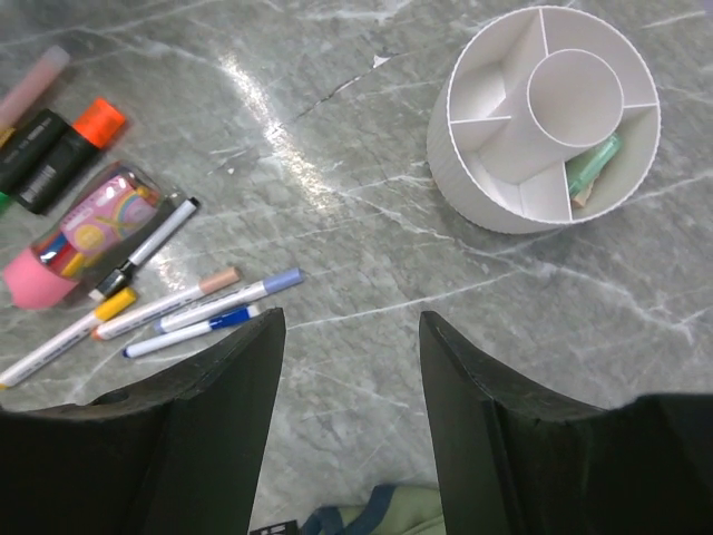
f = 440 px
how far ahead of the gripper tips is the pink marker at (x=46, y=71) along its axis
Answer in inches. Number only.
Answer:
10.0
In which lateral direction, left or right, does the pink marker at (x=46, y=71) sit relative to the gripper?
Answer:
left
